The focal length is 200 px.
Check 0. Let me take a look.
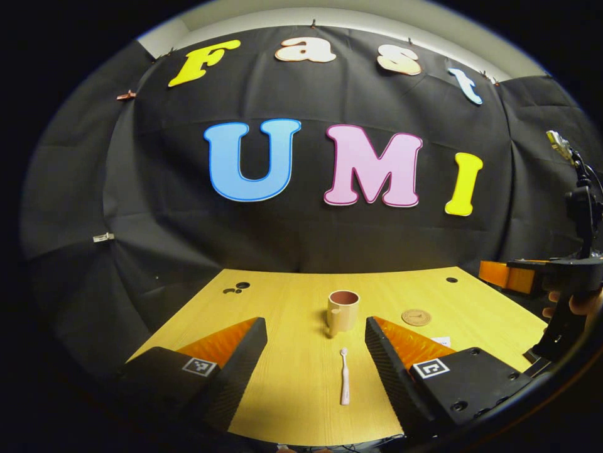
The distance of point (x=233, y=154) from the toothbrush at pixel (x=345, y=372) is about 76.0 centimeters.
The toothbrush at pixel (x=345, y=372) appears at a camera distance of 28.9 centimeters.
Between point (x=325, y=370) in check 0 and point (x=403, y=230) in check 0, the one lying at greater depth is point (x=403, y=230) in check 0.
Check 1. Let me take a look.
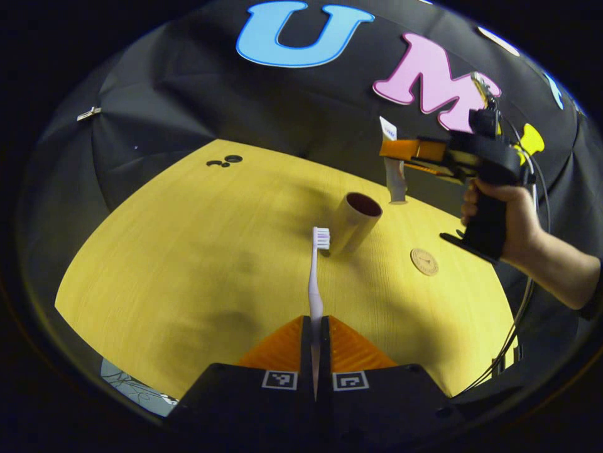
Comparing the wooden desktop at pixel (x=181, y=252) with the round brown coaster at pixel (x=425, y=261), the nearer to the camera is the wooden desktop.
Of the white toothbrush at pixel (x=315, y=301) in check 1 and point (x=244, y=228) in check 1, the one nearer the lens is the white toothbrush at pixel (x=315, y=301) in check 1.
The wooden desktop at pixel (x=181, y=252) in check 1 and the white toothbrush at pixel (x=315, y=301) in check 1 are 24.6 centimeters apart.
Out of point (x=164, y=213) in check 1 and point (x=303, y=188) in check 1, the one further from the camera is point (x=303, y=188) in check 1.
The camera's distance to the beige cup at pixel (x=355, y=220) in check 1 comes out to 31.8 centimeters.
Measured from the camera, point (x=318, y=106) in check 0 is 56.6 centimeters away.
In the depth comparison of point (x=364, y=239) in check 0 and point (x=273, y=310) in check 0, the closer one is point (x=273, y=310) in check 0.
